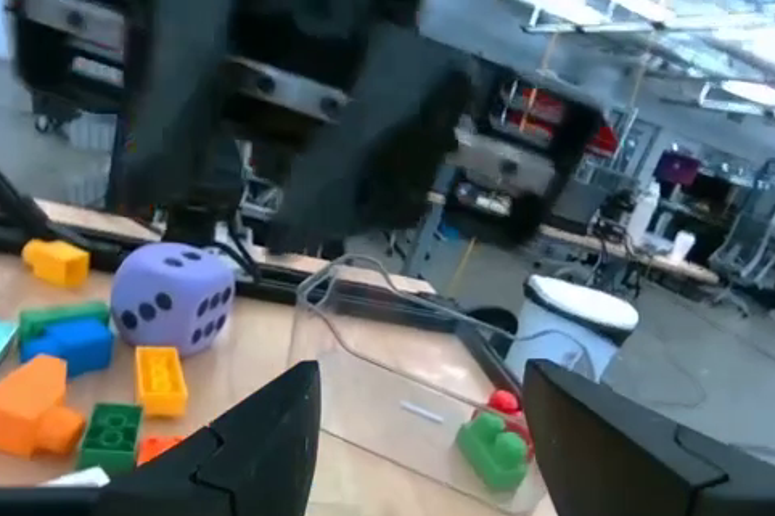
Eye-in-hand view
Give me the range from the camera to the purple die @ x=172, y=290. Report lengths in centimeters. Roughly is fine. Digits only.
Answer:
43
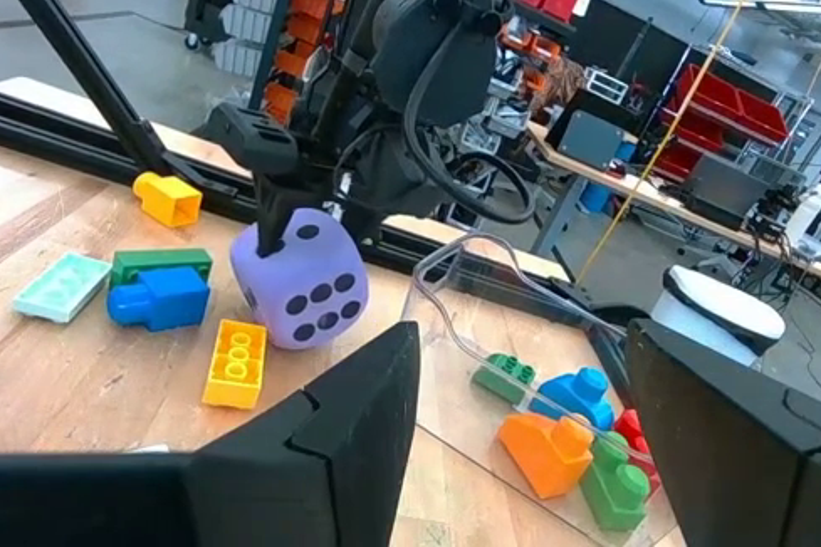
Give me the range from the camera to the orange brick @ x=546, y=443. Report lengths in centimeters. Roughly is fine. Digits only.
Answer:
39
